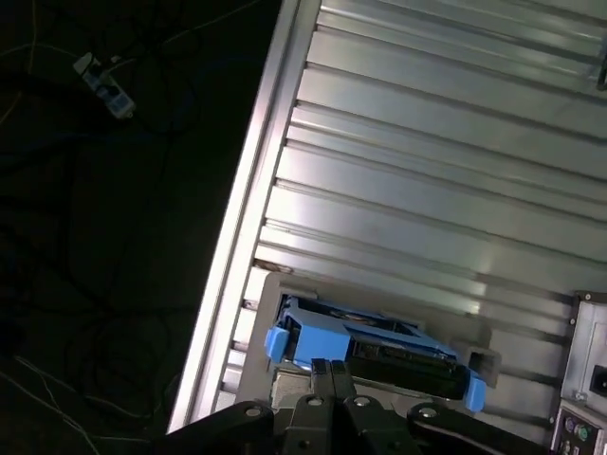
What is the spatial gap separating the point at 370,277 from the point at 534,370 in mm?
180

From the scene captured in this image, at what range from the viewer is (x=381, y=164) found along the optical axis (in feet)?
1.185

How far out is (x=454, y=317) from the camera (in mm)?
350

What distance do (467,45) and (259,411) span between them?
1.293 ft

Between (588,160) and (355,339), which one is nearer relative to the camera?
(355,339)

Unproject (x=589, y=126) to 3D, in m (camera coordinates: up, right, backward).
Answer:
(0.105, 0.283, -0.366)

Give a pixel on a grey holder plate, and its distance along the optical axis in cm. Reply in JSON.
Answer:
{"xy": [285, 384], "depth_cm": 32.8}

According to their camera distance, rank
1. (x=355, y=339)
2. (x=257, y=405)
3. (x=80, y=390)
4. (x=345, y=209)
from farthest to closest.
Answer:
1. (x=80, y=390)
2. (x=345, y=209)
3. (x=355, y=339)
4. (x=257, y=405)

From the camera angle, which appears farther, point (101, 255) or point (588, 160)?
point (101, 255)

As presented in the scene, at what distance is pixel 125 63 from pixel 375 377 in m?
1.312

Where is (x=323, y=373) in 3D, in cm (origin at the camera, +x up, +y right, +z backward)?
(-5.4, 0.8, -14.3)

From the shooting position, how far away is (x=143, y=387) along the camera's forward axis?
3.779 ft

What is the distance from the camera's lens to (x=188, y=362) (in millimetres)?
348

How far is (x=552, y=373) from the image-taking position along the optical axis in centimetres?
35.3

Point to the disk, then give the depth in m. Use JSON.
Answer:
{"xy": [370, 346], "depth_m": 0.199}

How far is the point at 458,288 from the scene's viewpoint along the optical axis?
35.6 centimetres

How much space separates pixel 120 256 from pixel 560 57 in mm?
1167

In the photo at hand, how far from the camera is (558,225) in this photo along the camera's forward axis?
361 millimetres

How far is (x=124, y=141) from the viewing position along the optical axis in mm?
1174
